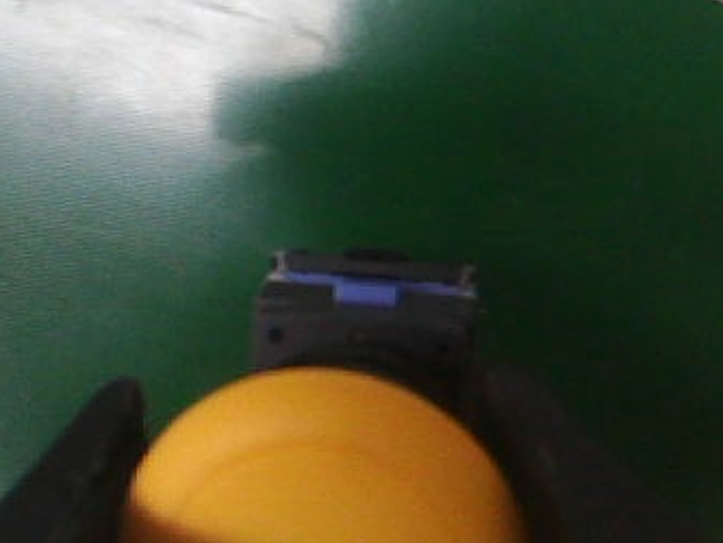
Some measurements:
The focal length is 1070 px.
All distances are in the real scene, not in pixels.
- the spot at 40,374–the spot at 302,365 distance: 12 centimetres
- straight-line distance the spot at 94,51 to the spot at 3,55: 2 centimetres
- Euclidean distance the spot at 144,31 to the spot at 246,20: 2 centimetres
